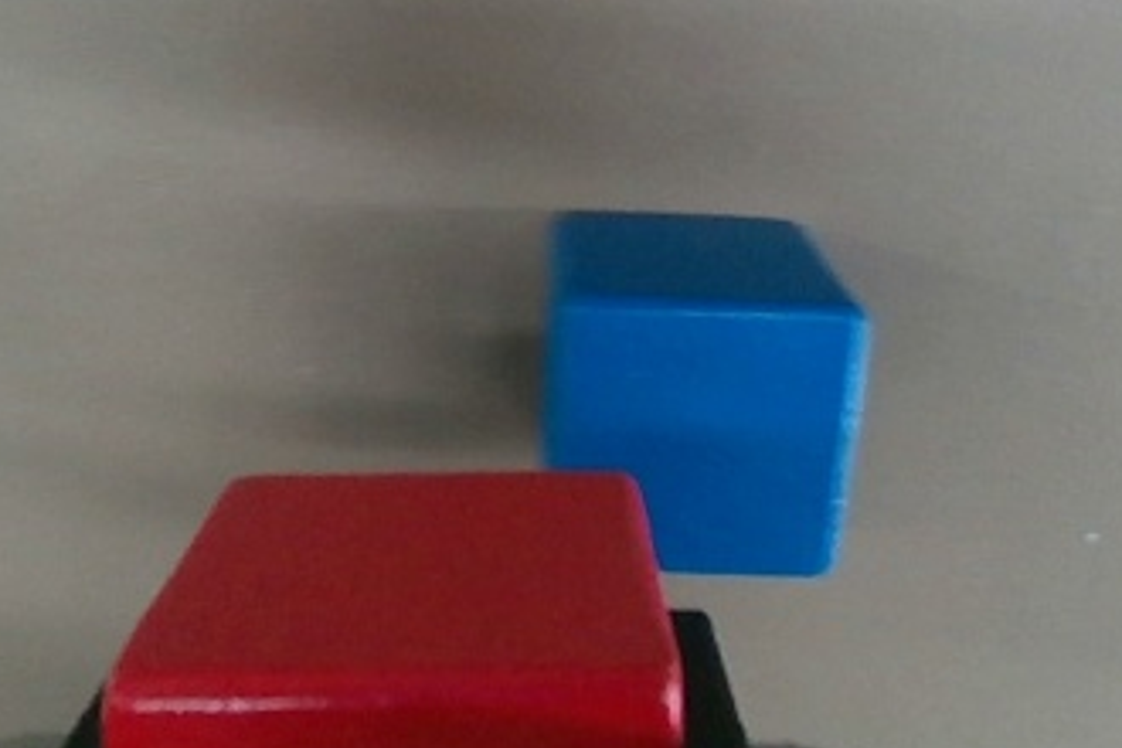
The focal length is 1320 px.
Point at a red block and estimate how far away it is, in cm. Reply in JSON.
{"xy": [392, 712], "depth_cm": 11.8}
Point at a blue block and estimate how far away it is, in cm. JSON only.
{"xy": [708, 338], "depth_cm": 21.3}
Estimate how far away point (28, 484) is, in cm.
27.0
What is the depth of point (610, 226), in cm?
24.9
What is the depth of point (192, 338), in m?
0.262
